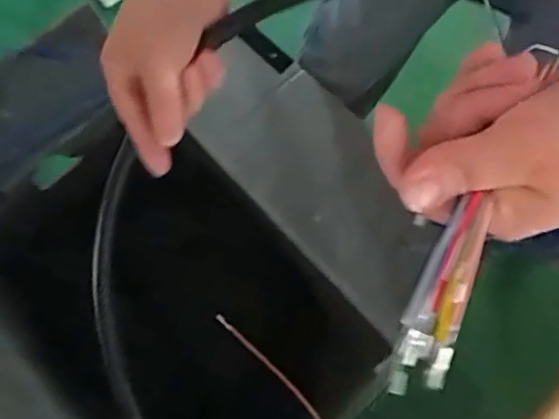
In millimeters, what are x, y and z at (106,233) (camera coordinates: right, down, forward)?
(-120, 16, 382)

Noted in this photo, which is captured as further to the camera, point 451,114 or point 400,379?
point 451,114

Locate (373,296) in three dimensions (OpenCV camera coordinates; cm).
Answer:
(11.6, 10.7, 74.4)

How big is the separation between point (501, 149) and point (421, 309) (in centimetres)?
6.8

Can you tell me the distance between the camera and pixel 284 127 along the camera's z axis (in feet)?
2.578

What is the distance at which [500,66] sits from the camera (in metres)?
0.238

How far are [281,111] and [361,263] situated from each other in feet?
0.766

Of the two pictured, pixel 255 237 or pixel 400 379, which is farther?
pixel 255 237

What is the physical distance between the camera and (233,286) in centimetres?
81.1

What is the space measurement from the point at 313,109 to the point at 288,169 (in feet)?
0.313

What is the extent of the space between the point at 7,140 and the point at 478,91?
637 mm

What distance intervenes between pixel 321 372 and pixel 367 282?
15.7cm

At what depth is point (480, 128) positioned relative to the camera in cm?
23.2

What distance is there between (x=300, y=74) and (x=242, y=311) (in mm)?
347

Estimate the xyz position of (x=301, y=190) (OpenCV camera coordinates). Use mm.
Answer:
(28, -28, 775)

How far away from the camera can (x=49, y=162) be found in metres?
0.787

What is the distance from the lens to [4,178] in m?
0.724

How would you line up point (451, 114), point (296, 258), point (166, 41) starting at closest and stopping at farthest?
point (451, 114), point (166, 41), point (296, 258)

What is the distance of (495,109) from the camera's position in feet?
0.757

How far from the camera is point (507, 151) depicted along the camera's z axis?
0.221 meters

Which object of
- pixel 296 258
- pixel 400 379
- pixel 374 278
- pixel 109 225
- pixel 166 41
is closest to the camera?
pixel 400 379

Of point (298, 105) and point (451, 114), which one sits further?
point (298, 105)

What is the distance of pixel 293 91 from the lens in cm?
79.1
